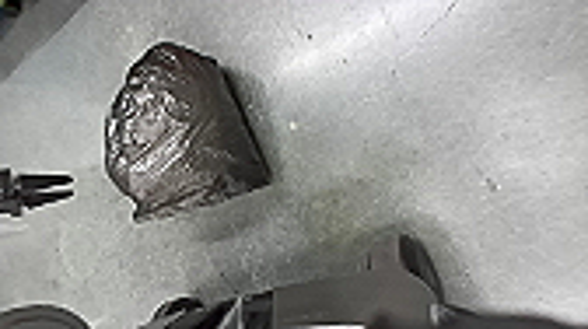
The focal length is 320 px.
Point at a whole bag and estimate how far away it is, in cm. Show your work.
Location: (180, 131)
Edge pixels: (136, 62), (204, 204)
Apparent span = sqrt((204 - 136)**2 + (204 - 62)**2) = 157 px
Physical span ~ 28.6 cm
Depth = focal length * physical span / apparent span = 320 * 28.6 / 157 = 58.3 cm
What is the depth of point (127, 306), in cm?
99.7
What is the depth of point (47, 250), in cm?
122.2
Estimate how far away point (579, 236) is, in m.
0.450
